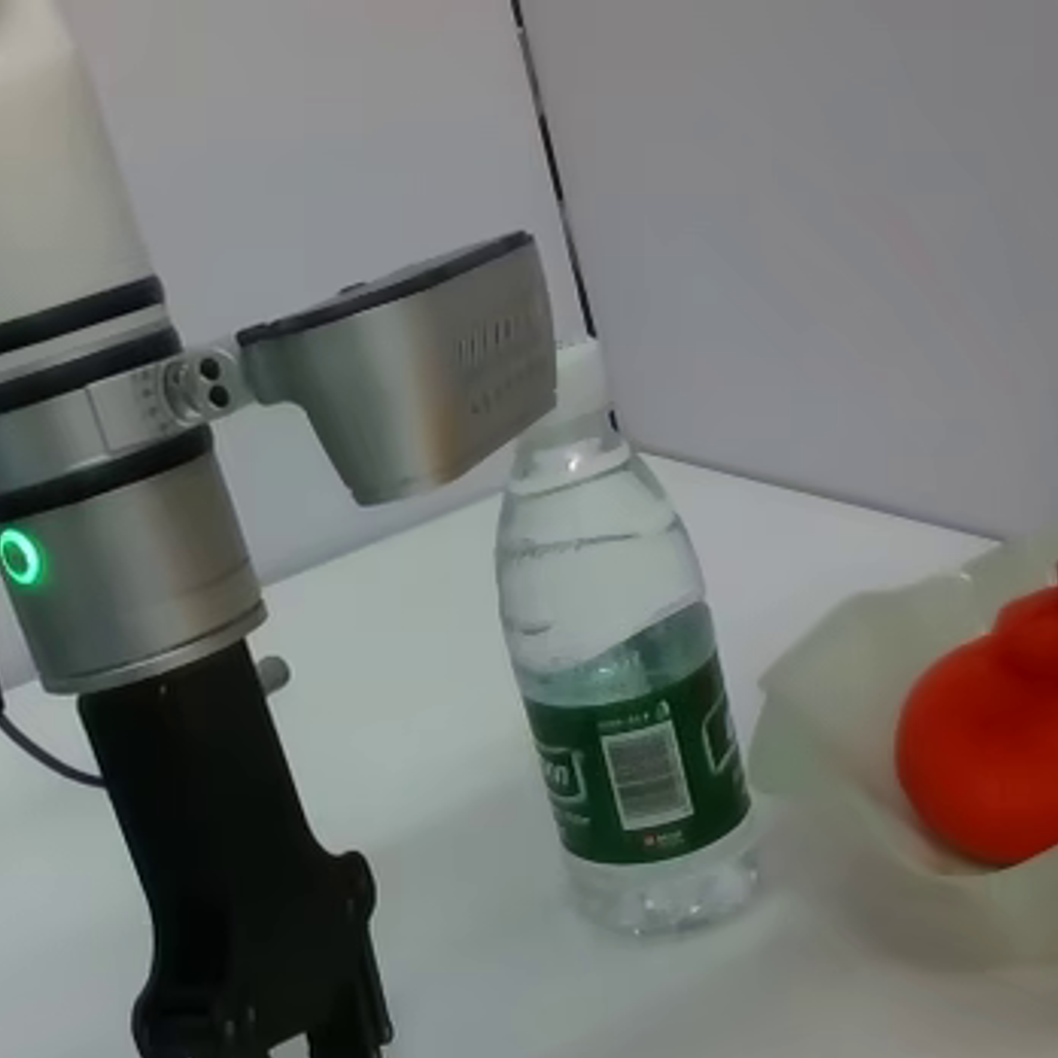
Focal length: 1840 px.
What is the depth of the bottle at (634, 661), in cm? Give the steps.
Actual size ≈ 5.8 cm
Edges: (522, 689), (717, 641)
Size in pixels = √((717 - 522)² + (689 - 641)²) = 201 px
Depth = focal length · actual size / size in pixels = 1840 · 5.8 / 201 = 53.1 cm
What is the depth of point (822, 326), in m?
0.826
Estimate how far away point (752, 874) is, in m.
0.563
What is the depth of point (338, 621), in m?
0.919
